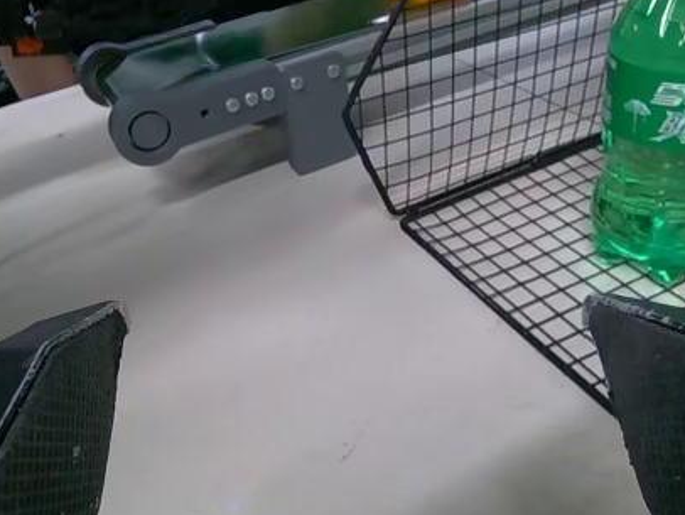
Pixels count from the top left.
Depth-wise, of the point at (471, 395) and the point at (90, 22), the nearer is the point at (471, 395).
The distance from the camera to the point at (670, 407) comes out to 8.2 cm.
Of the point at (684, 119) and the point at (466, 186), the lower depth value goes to the point at (684, 119).
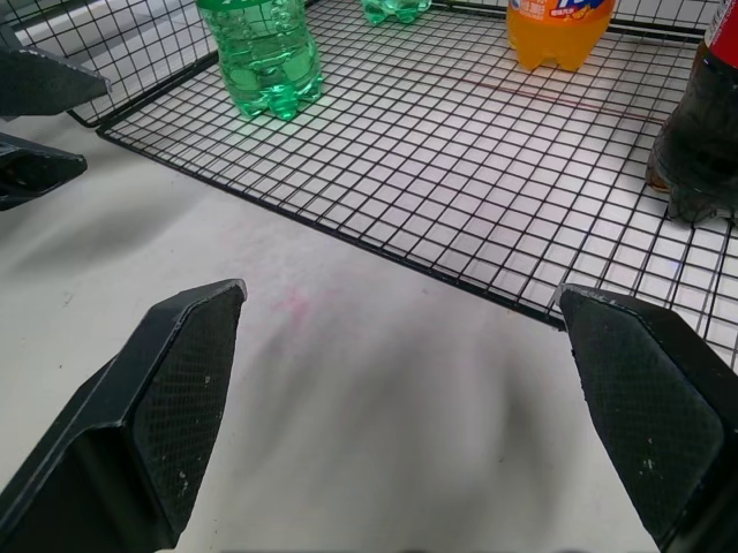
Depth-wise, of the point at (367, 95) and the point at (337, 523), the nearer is the point at (337, 523).
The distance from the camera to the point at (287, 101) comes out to 28.1 cm.
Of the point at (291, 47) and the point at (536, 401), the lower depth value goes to the point at (536, 401).
